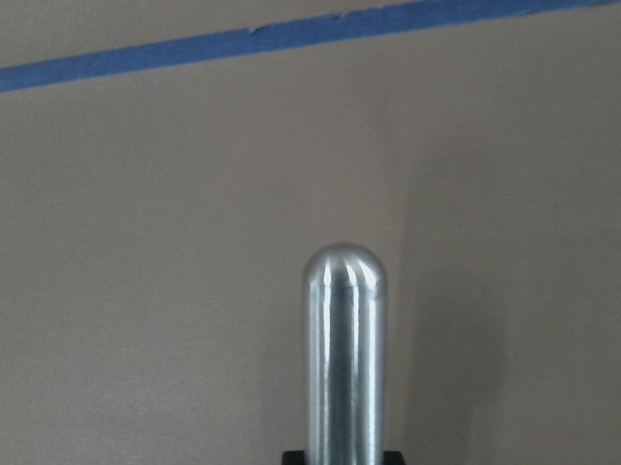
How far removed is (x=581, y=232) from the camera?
6.19 inches

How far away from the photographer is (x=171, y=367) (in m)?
0.193

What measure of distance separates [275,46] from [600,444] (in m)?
0.191

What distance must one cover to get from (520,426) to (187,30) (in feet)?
0.647

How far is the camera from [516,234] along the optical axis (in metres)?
0.161

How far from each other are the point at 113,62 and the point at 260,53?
0.061m

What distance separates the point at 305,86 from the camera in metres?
0.167

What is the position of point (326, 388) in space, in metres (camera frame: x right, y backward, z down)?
(0.006, -0.160, 0.055)

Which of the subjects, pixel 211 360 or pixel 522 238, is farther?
pixel 211 360

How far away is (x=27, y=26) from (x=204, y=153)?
0.300ft

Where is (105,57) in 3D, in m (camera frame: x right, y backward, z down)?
(-0.082, -0.179, -0.071)

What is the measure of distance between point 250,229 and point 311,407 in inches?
2.80

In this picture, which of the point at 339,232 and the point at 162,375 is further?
the point at 162,375

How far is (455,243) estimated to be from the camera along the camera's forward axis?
165 millimetres

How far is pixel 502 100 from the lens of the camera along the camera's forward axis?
0.511ft

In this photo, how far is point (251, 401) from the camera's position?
0.189 m

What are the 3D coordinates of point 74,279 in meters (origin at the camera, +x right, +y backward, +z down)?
(-0.103, -0.196, 0.019)

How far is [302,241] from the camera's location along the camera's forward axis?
17.5cm

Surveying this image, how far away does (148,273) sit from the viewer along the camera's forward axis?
0.619 ft

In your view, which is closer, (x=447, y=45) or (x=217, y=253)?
(x=447, y=45)

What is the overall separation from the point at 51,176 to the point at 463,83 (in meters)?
0.169
